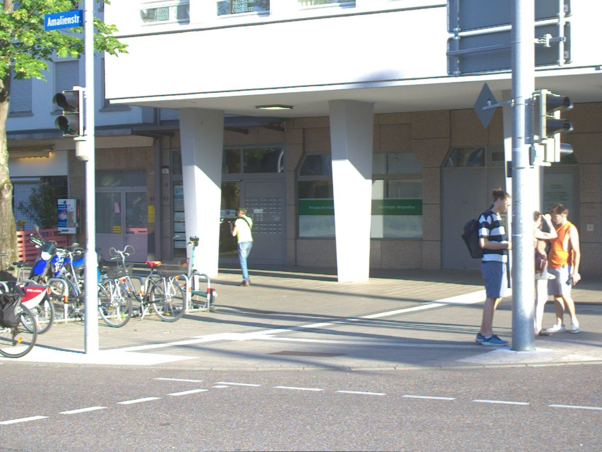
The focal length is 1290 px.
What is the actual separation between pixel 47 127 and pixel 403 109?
521 inches

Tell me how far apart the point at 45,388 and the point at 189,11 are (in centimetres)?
1813

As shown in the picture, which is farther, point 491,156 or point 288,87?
point 491,156

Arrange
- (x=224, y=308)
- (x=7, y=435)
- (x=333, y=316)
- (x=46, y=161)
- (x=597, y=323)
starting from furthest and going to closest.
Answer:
(x=46, y=161), (x=224, y=308), (x=333, y=316), (x=597, y=323), (x=7, y=435)

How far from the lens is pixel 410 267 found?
32.1m

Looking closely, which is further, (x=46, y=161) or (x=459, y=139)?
(x=46, y=161)

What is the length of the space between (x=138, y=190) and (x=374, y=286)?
42.5ft

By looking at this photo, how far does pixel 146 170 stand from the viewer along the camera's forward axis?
38121mm

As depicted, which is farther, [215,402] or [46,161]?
[46,161]

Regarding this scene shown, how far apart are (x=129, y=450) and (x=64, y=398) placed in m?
2.95

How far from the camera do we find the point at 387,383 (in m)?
12.8

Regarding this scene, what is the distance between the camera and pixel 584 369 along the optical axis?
14310 mm

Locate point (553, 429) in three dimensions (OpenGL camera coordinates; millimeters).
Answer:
(1900, -1519, -9708)

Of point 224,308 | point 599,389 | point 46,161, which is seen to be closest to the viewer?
point 599,389

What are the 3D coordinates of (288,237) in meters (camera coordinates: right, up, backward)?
(-0.33, -0.31, -34.91)

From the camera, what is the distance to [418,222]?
32.6 meters

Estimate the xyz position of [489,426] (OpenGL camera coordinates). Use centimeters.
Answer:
(144, -152, -985)

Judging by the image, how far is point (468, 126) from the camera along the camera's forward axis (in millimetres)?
31498

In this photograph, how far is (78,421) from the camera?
1013 centimetres

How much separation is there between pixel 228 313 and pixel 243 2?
7940mm

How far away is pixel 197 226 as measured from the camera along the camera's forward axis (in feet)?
101

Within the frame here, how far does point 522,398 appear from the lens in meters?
11.6

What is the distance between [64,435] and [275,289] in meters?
17.6
